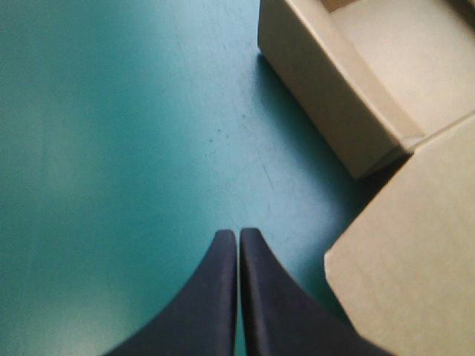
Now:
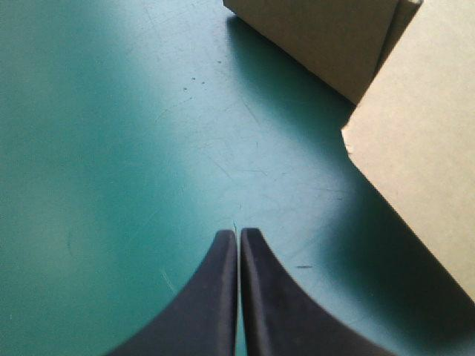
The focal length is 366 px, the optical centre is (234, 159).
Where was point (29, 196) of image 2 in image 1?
[76, 230]
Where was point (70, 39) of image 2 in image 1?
[109, 69]
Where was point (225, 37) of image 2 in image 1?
[251, 91]
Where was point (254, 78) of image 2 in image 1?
[273, 139]
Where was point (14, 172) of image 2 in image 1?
[62, 205]
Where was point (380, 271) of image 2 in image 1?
hidden
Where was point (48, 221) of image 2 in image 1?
[92, 256]
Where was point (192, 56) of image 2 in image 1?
[219, 106]
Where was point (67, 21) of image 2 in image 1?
[105, 47]
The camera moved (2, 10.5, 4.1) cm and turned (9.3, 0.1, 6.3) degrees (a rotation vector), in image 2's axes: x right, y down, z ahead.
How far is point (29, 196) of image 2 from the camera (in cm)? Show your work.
Same point in image 1: (76, 230)
Lens distortion: small
Corrected for the turn = (76, 230) rotated by (-9.3, -0.1, -6.3) degrees = (80, 312)
Parallax in y = 312 - 196 = 116 px
Pixels from centre = 312 - 159 = 153 px
Depth = (focal length × move down - pixels from centre × move ahead) / parallax = (366 × 10.5 - 153 × 4.1) / 116 = (3843 - 627.3) / 116 = 3215.7 / 116 = 27.7 cm
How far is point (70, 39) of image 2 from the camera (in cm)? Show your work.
Same point in image 1: (109, 69)
Lens distortion: small
Corrected for the turn = (109, 69) rotated by (-9.3, -0.1, -6.3) degrees = (105, 144)
Parallax in y = 144 - 39 = 105 px
Pixels from centre = 144 - 159 = -15 px
Depth = (focal length × move down - pixels from centre × move ahead) / parallax = (366 × 10.5 - (-15) × 4.1) / 105 = (3843 - (-61.5)) / 105 = 3904.5 / 105 = 37.2 cm
